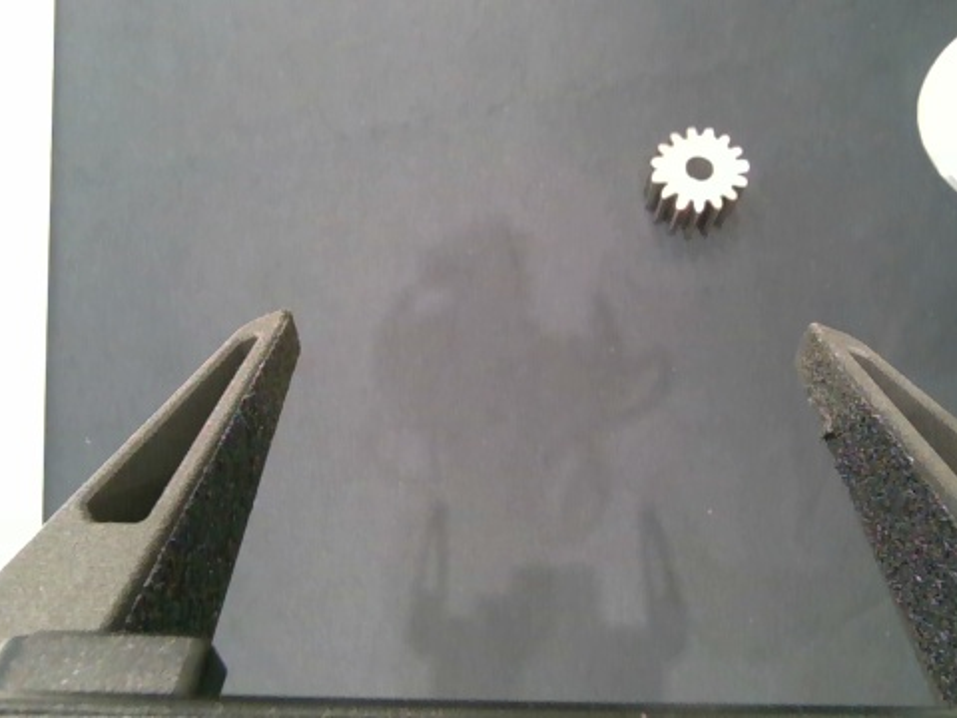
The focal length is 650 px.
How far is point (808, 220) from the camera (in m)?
0.37
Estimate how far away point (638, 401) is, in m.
0.35
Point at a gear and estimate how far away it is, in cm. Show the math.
Position in the image: (700, 168)
Opposite edges: (672, 225), (717, 136)
Apparent size = sqrt((717 - 672)^2 + (225 - 136)^2) = 100 px
True size: about 5.3 cm
Depth = focal length * true size / apparent size = 650 * 5.3 / 100 = 34.5 cm
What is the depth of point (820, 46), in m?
0.40
